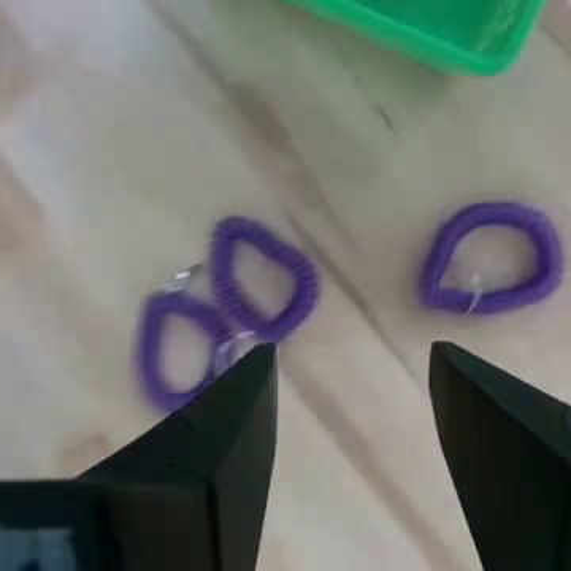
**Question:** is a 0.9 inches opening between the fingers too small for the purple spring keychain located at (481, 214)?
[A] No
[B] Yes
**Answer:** B

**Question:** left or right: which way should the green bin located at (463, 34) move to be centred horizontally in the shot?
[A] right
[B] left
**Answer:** B

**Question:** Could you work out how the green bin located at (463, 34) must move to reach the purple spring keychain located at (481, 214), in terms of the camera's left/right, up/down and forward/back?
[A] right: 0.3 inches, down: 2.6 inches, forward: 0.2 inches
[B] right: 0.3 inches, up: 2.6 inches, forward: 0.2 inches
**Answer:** A

